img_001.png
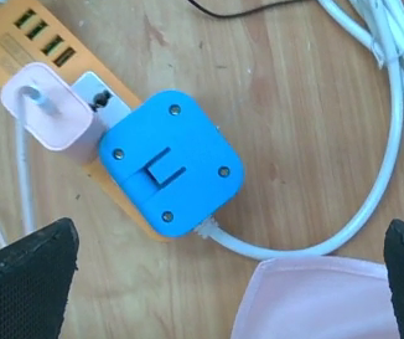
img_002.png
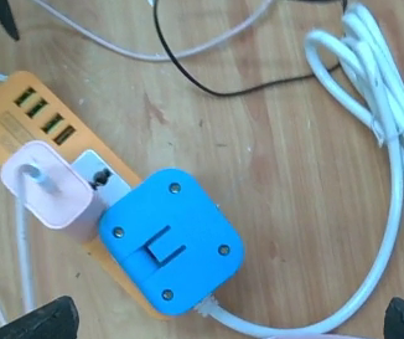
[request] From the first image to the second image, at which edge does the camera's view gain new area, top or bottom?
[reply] top
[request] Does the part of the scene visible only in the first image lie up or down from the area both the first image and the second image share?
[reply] down
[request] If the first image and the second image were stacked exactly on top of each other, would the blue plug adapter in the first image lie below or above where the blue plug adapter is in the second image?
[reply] above
